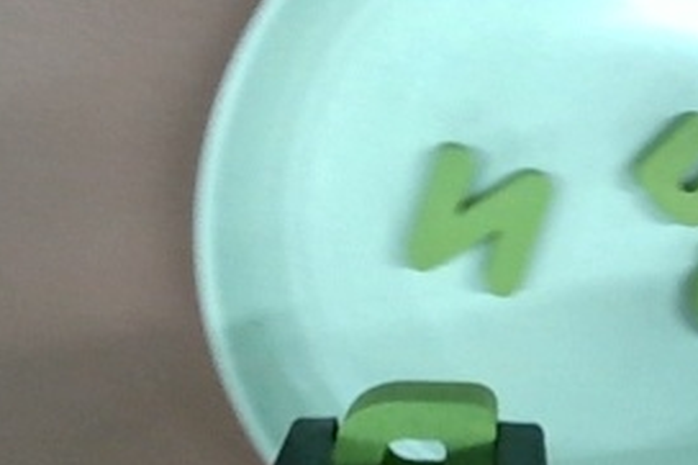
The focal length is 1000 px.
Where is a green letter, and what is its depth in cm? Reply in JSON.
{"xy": [501, 217], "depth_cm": 24.1}
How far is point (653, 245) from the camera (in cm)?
25.4
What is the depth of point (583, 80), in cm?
24.7
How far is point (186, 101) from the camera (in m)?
0.244
